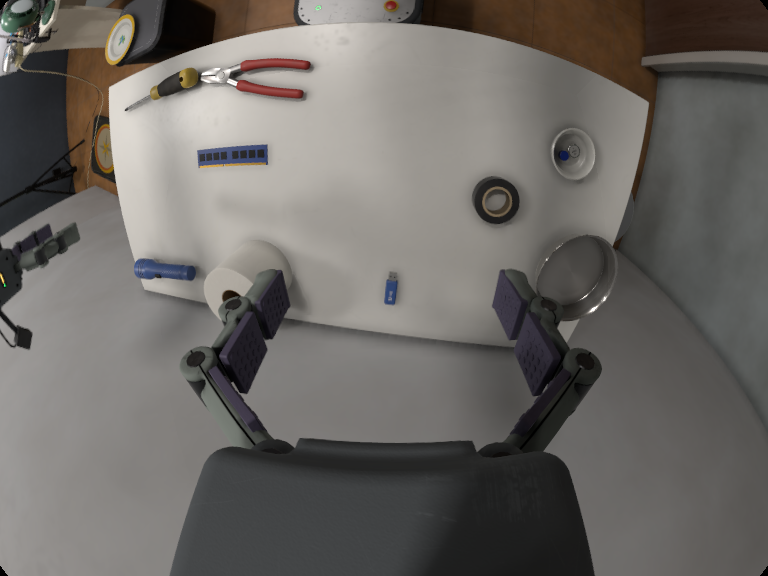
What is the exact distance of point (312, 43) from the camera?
0.263 m

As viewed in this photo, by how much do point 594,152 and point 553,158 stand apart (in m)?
0.066

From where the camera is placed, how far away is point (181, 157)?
355 millimetres

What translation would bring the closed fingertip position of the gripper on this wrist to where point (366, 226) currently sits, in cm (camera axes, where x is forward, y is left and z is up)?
(25.7, 2.8, 8.6)

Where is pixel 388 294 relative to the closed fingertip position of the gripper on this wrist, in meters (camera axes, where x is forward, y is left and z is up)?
(0.303, -0.004, -0.011)

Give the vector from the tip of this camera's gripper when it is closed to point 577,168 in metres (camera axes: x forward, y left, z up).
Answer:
(0.161, -0.259, 0.161)

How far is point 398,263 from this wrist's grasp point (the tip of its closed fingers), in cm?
28.5

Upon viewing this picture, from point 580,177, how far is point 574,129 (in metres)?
0.065

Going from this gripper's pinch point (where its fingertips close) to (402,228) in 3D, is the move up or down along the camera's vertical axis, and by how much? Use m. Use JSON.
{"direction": "up", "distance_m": 0.083}

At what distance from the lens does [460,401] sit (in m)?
0.386

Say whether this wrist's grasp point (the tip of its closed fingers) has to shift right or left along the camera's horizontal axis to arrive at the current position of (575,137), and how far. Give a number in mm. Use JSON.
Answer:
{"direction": "right", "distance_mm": 249}

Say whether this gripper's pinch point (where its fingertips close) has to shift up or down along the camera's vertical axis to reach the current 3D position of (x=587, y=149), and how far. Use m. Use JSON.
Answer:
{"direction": "up", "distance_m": 0.184}

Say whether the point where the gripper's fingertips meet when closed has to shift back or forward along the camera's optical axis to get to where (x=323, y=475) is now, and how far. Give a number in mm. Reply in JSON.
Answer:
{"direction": "back", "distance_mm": 98}

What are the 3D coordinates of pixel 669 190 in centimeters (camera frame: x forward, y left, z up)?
(72.8, -121.9, 41.6)

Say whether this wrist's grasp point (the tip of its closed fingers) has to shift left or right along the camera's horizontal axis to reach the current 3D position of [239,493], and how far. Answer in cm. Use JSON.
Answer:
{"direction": "left", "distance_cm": 2.9}

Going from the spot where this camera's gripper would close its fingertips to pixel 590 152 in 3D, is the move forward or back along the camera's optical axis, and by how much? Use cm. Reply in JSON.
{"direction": "forward", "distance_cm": 13.8}

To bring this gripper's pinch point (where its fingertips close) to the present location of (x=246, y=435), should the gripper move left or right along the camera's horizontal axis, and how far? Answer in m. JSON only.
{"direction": "left", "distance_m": 0.042}

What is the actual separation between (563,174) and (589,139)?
64 millimetres

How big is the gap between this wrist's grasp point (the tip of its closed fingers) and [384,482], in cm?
10.4

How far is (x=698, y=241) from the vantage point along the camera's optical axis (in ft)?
1.930
